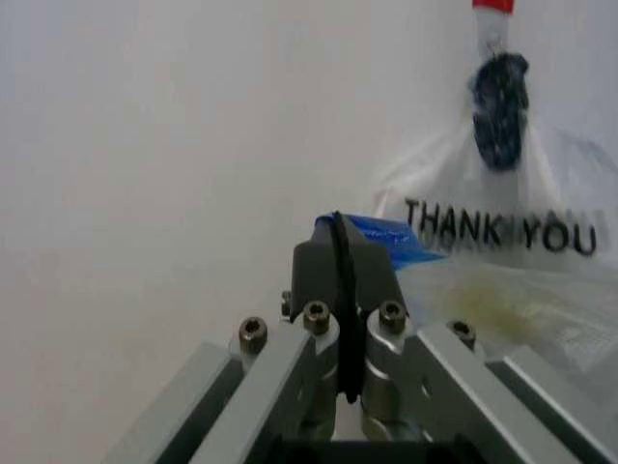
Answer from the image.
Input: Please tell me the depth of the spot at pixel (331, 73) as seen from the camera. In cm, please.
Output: Roughly 42.9 centimetres.
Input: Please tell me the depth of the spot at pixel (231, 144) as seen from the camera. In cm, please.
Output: Roughly 43.2 centimetres.
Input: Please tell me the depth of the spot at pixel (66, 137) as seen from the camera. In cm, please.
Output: Roughly 42.4 centimetres.
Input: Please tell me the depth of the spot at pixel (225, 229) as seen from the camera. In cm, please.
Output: Roughly 44.0 centimetres.
